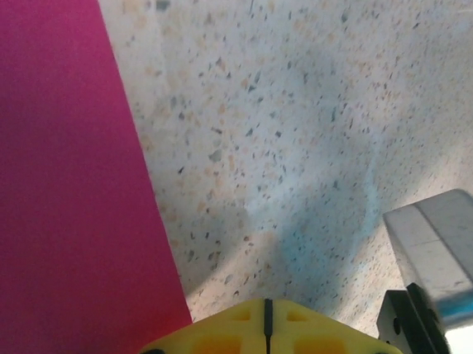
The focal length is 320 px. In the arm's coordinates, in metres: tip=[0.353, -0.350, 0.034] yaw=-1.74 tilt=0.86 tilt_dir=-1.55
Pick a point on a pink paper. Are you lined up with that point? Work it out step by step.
Pink paper: at (91, 289)
Going straight down, the gripper lands at: (218, 285)
Gap right in the picture ≈ -0.038 m
Gap up in the picture ≈ 0.019 m
Picture right, in the arm's axes = (cos(yaw), sin(yaw)) = (cos(-1.74), sin(-1.74)) = (-0.168, -0.986)
Picture up, in the arm's axes = (-sin(yaw), cos(yaw)) = (0.986, -0.168)
Move = gap right × picture right + gap up × picture up = -0.038 × (-0.168, -0.986) + 0.019 × (0.986, -0.168) = (0.025, 0.034) m
Goal = tip + move = (0.353, -0.350) + (0.025, 0.034) = (0.378, -0.316) m
Distance to move = √(0.025² + 0.034²) = 0.042 m
Lined up (within 0.02 m)? 0.042 ≥ 0.02, so no
